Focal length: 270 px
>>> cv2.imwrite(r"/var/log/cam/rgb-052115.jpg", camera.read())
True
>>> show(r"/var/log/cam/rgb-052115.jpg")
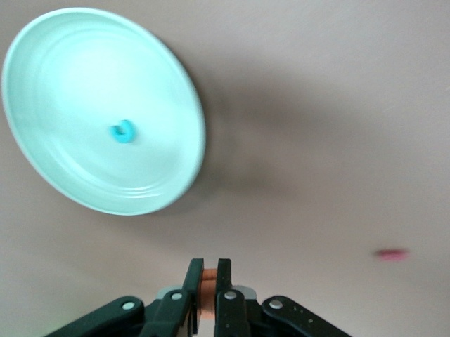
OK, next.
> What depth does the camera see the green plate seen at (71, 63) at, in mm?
256 mm.
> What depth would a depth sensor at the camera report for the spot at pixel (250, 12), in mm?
221 mm.
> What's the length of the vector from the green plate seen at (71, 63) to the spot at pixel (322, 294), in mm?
378 mm.
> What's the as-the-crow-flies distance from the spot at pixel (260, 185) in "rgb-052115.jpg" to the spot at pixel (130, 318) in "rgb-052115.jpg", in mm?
200 mm.
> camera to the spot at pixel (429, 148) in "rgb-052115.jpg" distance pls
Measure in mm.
244 mm.
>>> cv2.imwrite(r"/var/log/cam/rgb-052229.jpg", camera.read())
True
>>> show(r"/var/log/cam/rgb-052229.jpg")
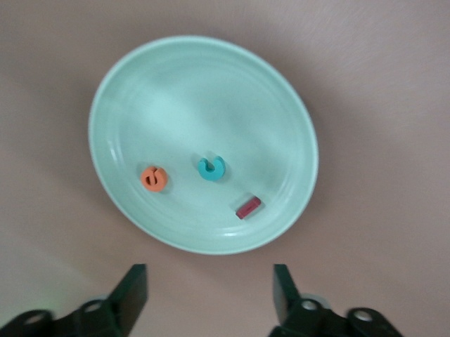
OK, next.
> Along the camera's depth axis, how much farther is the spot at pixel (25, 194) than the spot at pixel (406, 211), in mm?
73 mm.
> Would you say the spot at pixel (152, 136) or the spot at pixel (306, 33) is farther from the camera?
The spot at pixel (152, 136).
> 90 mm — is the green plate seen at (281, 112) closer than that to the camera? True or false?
False.
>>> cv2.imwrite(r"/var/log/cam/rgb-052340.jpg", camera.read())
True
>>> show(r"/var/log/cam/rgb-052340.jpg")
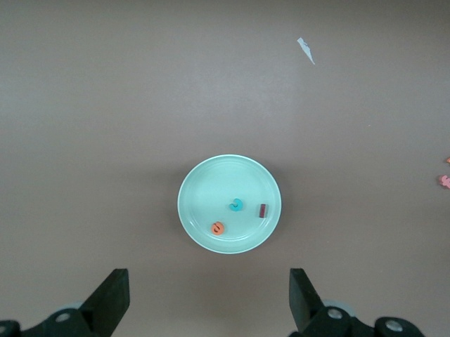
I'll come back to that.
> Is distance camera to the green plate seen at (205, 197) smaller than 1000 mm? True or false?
True.
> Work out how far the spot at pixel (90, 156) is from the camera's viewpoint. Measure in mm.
533 mm.
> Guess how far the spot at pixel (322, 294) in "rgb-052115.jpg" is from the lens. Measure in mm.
336 mm.
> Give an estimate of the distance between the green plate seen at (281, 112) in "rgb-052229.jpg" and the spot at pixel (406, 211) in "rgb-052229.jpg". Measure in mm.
147 mm.
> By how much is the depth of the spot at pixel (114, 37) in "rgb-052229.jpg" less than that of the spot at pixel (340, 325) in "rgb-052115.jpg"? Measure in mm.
133 mm.
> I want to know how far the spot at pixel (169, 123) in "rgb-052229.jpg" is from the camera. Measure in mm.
242 mm.
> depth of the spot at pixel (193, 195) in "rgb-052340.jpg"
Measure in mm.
536 mm.
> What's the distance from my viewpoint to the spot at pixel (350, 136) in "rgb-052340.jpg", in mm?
521 mm.
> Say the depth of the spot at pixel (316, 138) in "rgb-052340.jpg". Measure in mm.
523 mm.
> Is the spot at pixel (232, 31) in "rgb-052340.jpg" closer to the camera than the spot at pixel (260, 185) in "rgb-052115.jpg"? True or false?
False.
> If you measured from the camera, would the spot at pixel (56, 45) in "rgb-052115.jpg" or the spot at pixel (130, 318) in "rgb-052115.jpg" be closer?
The spot at pixel (130, 318) in "rgb-052115.jpg".
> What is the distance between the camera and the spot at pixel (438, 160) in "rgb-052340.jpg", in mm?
526 mm.
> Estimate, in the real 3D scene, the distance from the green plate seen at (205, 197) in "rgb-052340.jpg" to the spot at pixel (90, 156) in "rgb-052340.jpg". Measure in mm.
240 mm.
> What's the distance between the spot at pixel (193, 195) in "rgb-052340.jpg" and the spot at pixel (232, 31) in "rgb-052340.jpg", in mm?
315 mm.
